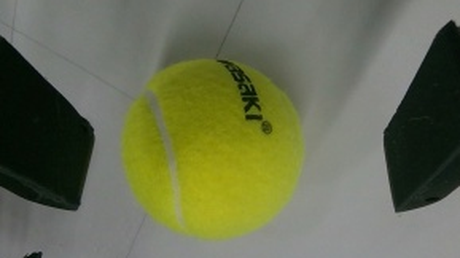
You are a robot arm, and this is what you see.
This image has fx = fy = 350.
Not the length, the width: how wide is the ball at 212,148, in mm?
Around 60mm across.

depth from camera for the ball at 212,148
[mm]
Its depth is about 100mm.

